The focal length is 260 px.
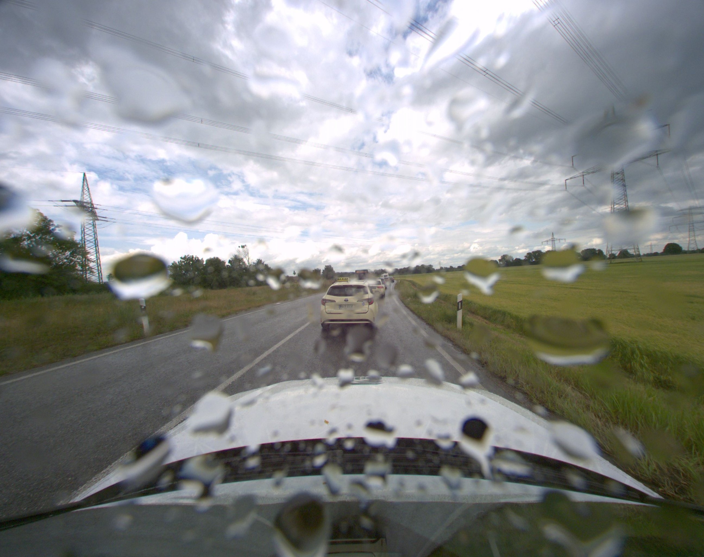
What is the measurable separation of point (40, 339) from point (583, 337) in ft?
58.0

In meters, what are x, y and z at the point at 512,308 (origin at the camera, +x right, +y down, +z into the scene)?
(7.38, 1.49, 12.53)

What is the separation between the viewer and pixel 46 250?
115 feet

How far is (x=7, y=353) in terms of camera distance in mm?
7073

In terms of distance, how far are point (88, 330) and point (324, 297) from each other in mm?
10528

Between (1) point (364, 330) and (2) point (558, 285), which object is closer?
(1) point (364, 330)

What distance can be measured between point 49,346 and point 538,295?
24921mm

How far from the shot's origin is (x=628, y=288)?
2071 centimetres

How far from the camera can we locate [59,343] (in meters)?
8.06

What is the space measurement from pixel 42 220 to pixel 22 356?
4556cm

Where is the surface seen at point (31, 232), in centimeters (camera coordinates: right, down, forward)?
(-4588, -617, 3713)

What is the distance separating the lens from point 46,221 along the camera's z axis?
121ft

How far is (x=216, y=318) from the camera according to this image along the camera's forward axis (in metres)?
11.1

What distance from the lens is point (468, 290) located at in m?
26.8

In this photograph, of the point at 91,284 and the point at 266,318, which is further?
the point at 91,284

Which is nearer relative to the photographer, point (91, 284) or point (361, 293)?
point (361, 293)

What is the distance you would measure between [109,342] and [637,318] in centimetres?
1691

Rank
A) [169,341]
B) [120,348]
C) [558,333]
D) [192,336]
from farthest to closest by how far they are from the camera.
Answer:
[558,333] → [192,336] → [169,341] → [120,348]

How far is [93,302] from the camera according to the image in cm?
2574

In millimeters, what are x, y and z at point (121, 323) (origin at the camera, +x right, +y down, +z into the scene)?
(-10518, 2062, 11774)

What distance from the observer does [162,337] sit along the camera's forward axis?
23.9 ft

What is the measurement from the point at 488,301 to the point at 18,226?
2300 inches

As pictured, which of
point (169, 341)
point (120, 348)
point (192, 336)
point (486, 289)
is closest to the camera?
point (120, 348)
